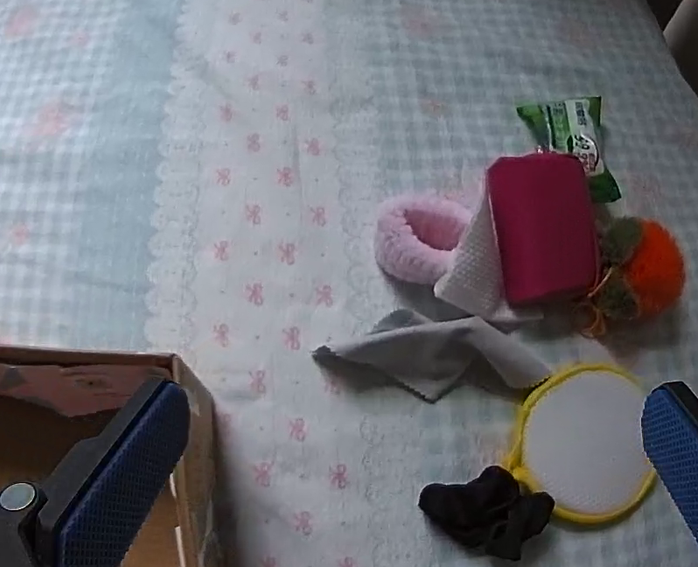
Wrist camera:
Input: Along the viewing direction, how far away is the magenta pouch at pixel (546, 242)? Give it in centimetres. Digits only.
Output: 34.2
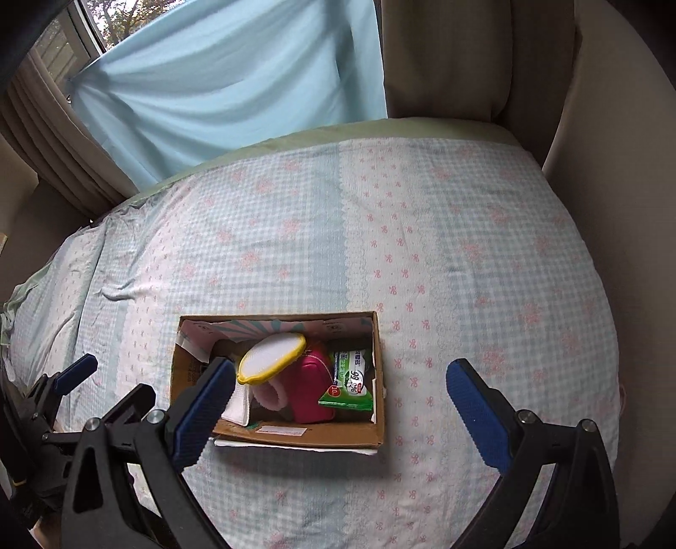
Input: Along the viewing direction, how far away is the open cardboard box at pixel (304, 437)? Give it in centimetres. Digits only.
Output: 28.8
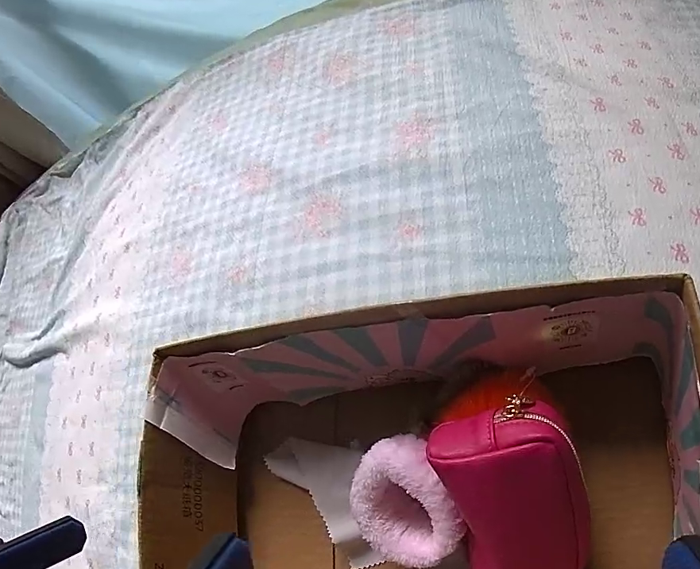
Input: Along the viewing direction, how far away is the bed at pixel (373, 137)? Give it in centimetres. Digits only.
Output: 45.6
